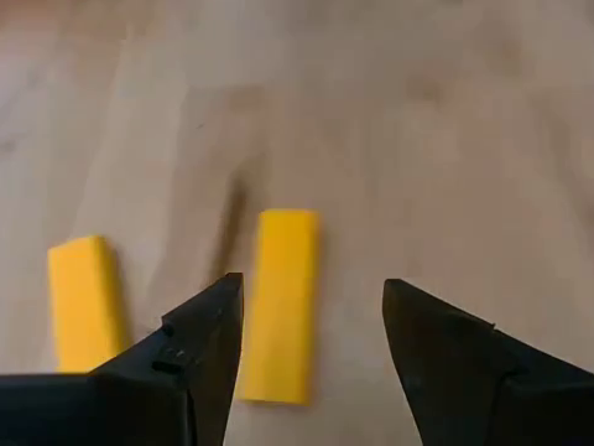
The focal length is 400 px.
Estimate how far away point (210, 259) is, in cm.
17.9
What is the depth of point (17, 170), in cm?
21.3
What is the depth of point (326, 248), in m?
0.178
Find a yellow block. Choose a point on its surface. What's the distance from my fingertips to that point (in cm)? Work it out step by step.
Where the fingertips would meet: at (325, 297), depth: about 11.0 cm
Yellow block: at (280, 323), depth: about 15.0 cm
Forward = object depth - fingertip depth = 15.0 - 11.0 = 4.0 cm
Right of the fingertips: about -1.3 cm
Down from the fingertips: about 1.7 cm
Straight-line distance = sqrt(forward^2 + right^2 + down^2) = sqrt(4.0^2 + (-1.3)^2 + 1.7^2) = 4.5 cm
